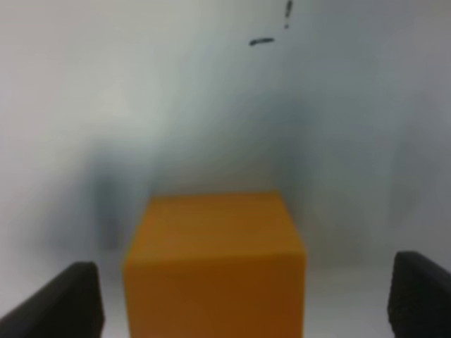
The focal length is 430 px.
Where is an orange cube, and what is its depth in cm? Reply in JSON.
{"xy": [215, 261], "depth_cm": 9.3}
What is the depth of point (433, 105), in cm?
13.0
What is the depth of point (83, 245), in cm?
13.6
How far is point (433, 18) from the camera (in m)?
0.124
